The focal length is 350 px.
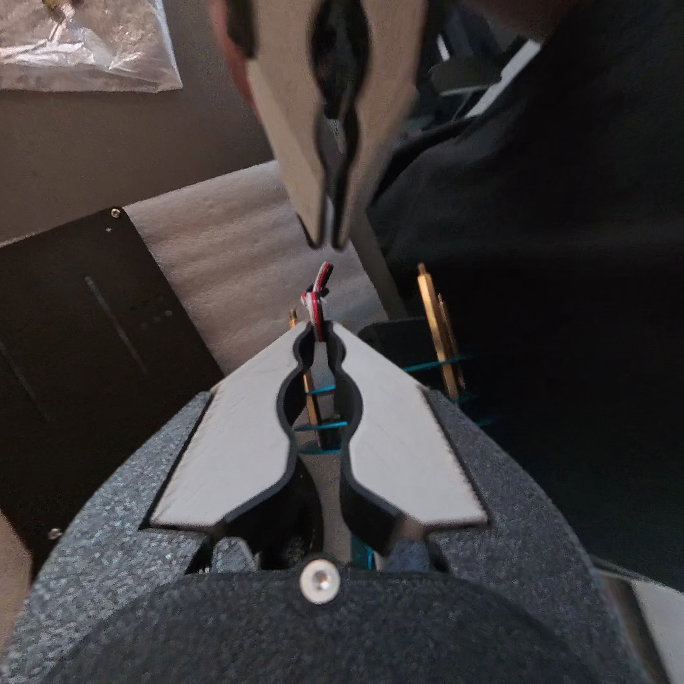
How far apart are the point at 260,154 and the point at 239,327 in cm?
13.1

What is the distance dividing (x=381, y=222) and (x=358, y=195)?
178 millimetres

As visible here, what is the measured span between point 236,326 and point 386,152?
14.2cm

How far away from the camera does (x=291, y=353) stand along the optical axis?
11.0cm

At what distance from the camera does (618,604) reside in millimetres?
1669

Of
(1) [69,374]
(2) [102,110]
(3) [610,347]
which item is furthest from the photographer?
(2) [102,110]

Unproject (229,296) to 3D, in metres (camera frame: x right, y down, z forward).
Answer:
(-0.078, -0.030, 0.233)

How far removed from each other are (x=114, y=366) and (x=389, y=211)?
0.799ft

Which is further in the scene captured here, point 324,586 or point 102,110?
point 102,110

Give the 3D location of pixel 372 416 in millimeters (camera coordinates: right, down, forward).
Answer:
(7, 19, 87)

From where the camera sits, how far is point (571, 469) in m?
0.186

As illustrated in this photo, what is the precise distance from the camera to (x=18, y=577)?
6.76 inches

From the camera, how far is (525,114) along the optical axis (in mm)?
221

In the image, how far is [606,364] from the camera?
164 millimetres

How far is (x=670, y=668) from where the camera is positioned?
1.621m

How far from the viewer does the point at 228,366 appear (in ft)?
0.739

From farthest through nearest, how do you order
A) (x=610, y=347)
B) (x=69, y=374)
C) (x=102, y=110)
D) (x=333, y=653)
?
(x=102, y=110) → (x=69, y=374) → (x=610, y=347) → (x=333, y=653)

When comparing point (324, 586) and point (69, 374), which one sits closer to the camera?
point (324, 586)

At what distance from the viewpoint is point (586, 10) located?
206mm

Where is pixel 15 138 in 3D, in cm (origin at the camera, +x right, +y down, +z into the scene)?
(-19.9, -12.3, 20.6)

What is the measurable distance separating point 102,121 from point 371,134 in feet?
0.659

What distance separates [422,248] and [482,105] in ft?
3.709
